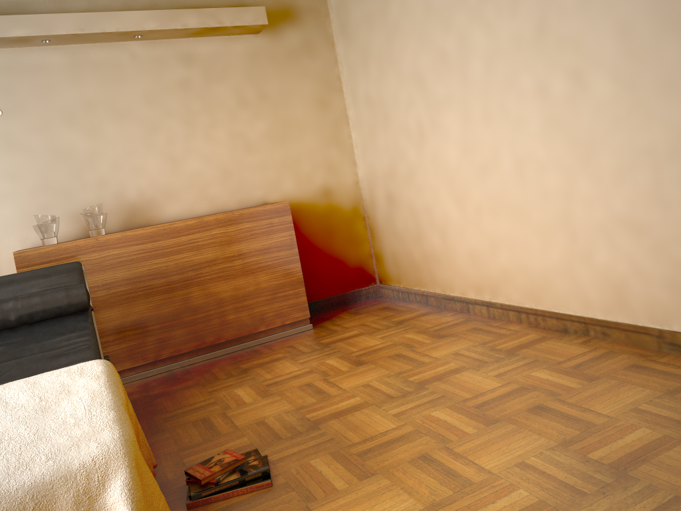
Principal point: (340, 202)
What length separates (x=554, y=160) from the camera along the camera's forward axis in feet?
9.41

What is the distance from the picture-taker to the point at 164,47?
4128 mm

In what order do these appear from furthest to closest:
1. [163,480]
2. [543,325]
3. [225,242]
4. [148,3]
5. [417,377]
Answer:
[148,3] → [225,242] → [543,325] → [417,377] → [163,480]

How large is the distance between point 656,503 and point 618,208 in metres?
1.38

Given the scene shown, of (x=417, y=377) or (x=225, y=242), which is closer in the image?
(x=417, y=377)

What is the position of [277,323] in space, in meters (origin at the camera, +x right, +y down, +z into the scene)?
(-0.42, 0.81, 3.92)

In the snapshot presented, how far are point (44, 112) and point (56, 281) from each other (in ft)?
4.76

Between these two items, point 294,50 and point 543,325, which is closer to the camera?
point 543,325

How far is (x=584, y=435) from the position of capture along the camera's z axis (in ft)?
6.29

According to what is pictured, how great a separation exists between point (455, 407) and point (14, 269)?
2.86m

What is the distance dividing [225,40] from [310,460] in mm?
3154

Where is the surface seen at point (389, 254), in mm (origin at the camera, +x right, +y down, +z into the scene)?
(376, 399, 4514)

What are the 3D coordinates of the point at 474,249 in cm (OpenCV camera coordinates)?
(81, 29, 356)

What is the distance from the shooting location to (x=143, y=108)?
4049 mm

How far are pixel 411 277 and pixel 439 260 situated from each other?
0.42 meters

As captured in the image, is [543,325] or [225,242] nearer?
[543,325]

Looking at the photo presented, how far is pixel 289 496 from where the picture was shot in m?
1.87

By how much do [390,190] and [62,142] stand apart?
2.25m

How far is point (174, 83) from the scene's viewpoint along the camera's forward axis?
4.15 meters

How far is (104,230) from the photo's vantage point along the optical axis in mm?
3644

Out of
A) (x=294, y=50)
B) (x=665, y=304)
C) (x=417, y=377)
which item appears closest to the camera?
(x=665, y=304)

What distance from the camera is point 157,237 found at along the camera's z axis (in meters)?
3.63

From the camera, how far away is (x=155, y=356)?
3.58 metres
